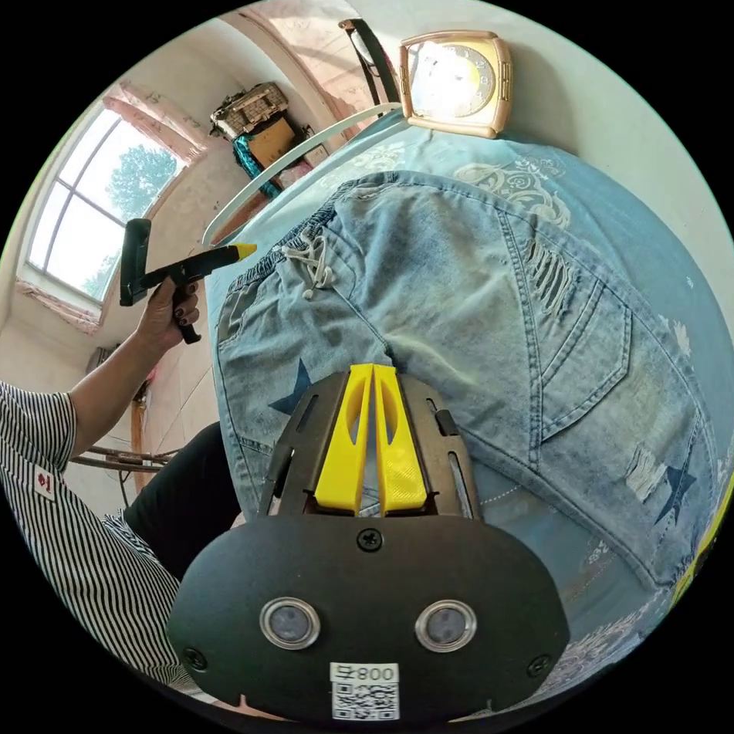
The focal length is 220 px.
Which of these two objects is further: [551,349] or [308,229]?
[308,229]

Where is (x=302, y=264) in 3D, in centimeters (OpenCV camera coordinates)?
(-11.3, -17.9, 34.5)

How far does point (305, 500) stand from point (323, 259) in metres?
0.347

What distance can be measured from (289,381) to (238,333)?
0.157 m

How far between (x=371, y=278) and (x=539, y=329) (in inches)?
8.61

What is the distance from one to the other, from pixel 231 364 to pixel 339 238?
27.9 centimetres

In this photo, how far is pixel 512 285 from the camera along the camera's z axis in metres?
0.217

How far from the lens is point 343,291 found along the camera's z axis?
0.301m

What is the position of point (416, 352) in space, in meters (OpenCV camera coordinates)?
(0.053, -0.016, 0.228)

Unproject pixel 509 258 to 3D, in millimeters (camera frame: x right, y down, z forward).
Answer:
(183, -141, 224)

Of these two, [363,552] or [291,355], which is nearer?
[363,552]

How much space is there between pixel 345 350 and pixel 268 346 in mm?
137

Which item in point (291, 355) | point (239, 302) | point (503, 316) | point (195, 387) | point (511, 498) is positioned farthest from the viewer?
point (195, 387)

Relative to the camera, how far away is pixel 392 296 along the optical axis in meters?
0.268

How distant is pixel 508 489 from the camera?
6.49 inches

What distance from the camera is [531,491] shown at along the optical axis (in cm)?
15.4

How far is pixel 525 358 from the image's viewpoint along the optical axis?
0.633 ft

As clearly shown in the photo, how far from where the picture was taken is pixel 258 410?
0.293 m

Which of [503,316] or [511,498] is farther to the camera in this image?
[503,316]

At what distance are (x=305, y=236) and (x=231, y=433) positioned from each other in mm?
363

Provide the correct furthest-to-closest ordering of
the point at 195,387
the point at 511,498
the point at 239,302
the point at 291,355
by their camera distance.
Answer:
the point at 195,387 → the point at 239,302 → the point at 291,355 → the point at 511,498

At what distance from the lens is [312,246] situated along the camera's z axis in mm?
345

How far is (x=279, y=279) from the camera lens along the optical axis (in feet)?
1.158
